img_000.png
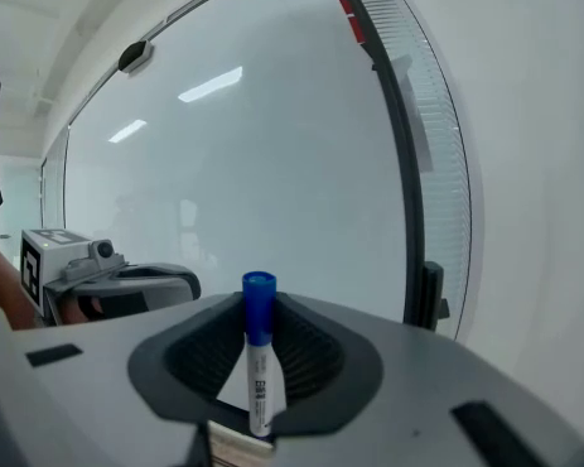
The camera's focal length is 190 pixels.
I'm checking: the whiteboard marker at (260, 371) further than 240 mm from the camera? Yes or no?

No.

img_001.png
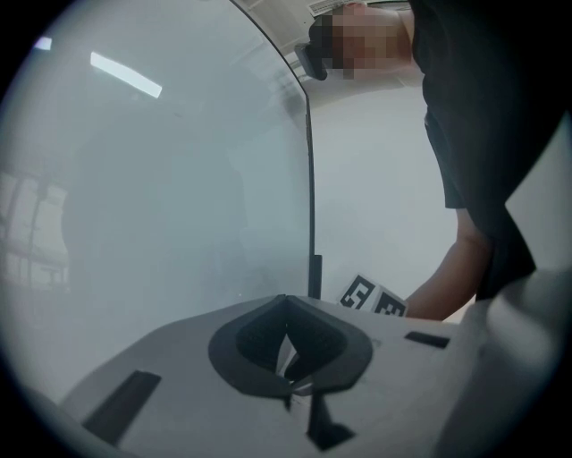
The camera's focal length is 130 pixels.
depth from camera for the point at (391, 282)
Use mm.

About 556 mm.

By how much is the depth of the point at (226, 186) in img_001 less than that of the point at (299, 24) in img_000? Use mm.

70 mm.

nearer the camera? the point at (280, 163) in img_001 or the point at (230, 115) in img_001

The point at (230, 115) in img_001.

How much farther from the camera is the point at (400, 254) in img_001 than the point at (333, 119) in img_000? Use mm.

355 mm.

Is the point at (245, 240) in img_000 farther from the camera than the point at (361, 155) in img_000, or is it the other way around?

The point at (245, 240) in img_000.

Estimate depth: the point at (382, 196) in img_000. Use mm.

About 207 mm.

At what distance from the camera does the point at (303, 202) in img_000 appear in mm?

About 231 mm.

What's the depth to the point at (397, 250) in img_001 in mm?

About 574 mm.

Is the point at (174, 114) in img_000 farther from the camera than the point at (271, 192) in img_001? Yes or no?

Yes.

